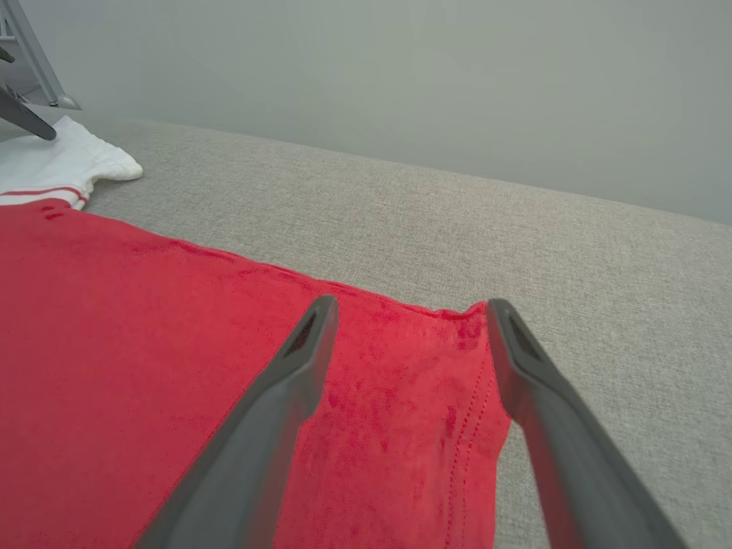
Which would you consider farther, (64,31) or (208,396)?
(64,31)

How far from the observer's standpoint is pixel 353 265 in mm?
226

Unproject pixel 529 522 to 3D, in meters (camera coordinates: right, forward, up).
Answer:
(0.061, 0.135, -0.094)

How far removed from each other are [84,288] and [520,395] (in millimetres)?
226

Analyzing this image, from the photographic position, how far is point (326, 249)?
0.773 feet

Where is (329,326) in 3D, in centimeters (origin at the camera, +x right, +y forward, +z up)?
(-0.9, 9.7, -1.3)

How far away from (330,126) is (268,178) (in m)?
0.299

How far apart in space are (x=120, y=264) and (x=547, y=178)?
0.492m

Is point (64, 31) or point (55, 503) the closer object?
point (55, 503)

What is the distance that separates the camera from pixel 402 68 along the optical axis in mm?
466

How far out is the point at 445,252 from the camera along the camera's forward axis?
240 millimetres

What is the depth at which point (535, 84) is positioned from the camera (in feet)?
1.393

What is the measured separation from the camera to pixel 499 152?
19.55 inches

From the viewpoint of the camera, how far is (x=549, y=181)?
49.8 cm

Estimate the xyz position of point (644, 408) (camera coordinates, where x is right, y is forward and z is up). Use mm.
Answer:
(132, 166, -64)

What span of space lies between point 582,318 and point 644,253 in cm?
9.7

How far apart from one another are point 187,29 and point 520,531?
0.666 meters

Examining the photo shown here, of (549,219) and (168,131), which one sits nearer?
(549,219)

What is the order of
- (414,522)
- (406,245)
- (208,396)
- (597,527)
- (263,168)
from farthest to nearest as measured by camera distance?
1. (263,168)
2. (406,245)
3. (208,396)
4. (414,522)
5. (597,527)

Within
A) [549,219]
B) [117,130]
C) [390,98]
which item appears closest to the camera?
[549,219]

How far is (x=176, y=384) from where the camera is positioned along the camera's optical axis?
0.170m

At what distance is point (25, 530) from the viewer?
0.135 metres

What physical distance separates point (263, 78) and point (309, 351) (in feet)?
1.838
